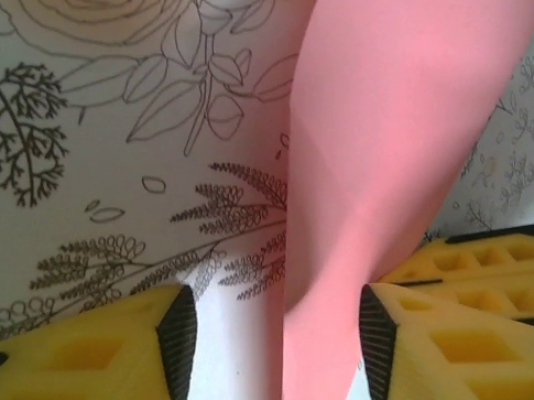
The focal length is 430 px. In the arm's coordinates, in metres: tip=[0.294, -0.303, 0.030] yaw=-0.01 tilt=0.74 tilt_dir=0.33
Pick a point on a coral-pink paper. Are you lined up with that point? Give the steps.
Coral-pink paper: at (423, 24)
Going straight down, the gripper lands at: (239, 278)
Gap right in the image: about 0.059 m
Gap up in the image: about 0.060 m
Image right, in the arm's axes = (cos(yaw), sin(yaw)) = (cos(-0.01), sin(-0.01)) = (1.000, -0.010)
Image up, in the arm's axes = (-sin(yaw), cos(yaw)) = (0.010, 1.000)
Move = gap right * image right + gap up * image up = 0.059 * (1.000, -0.010) + 0.060 * (0.010, 1.000) = (0.060, 0.059) m
Goal = tip + move = (0.294, -0.303) + (0.060, 0.059) = (0.354, -0.244) m
Distance to move = sqrt(0.060^2 + 0.059^2) = 0.084 m
Lined up (within 0.02 m)? 0.084 >= 0.02, so no
